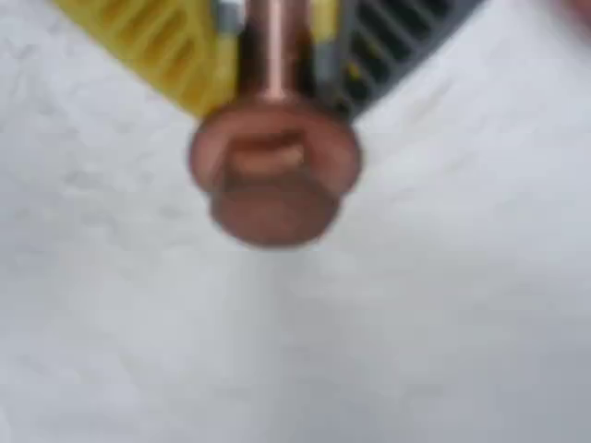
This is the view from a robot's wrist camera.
Operator: What distance separates the surface at column 84, row 112 from the camera?
(A) 8.0 inches
(B) 4.1 inches
(C) 5.7 inches
Robot: C
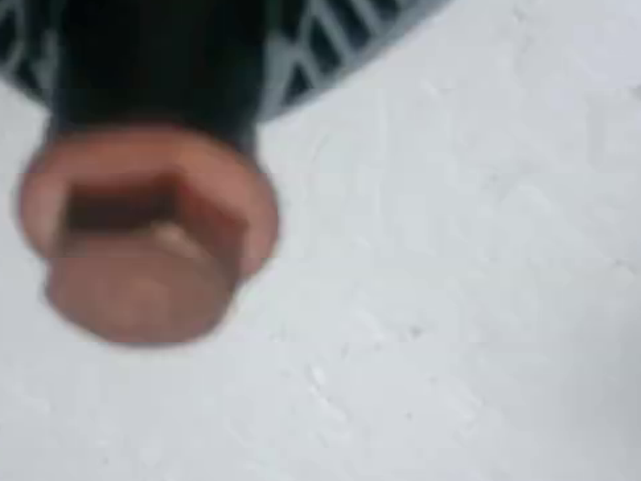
Operator: What distance separates the black sleeve at column 160, row 25 from the camera?
(A) 1.4 inches
(B) 2.2 inches
(C) 5.4 inches
(D) 3.5 inches
Robot: B
